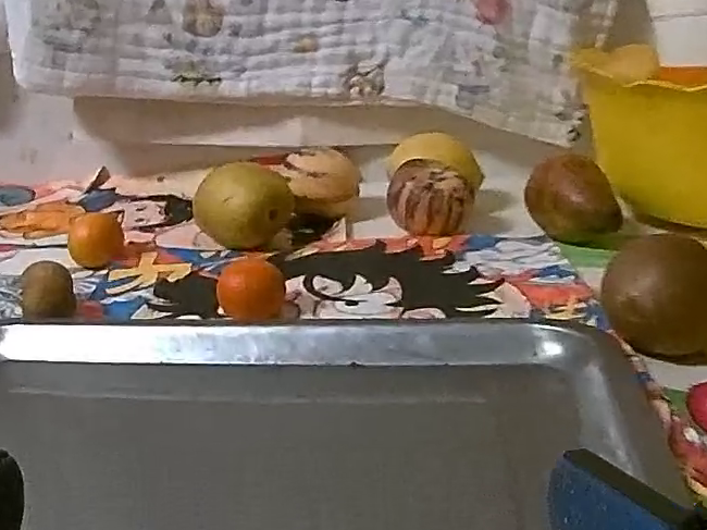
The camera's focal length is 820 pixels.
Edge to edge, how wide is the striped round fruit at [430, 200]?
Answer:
Roughly 5.2 cm.
